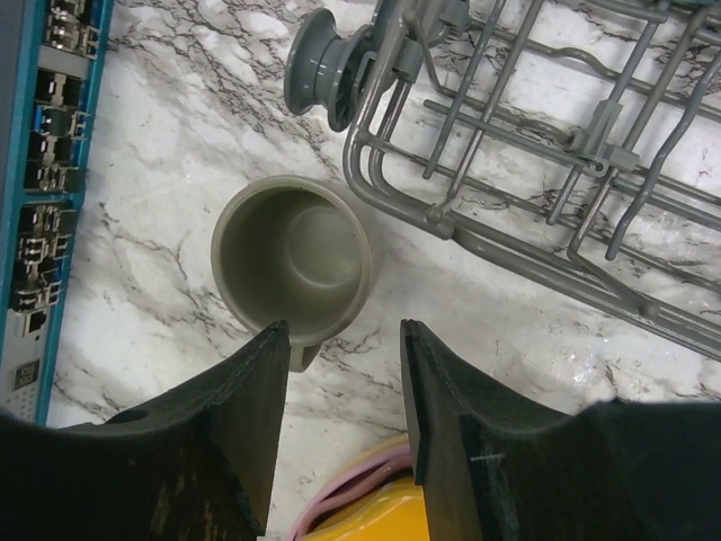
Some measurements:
Q: what's the x/y/z offset of the speckled grey mug from the fingertips in millimetres? camera axes: x right, y down, z forward
A: (-27, -31, 66)
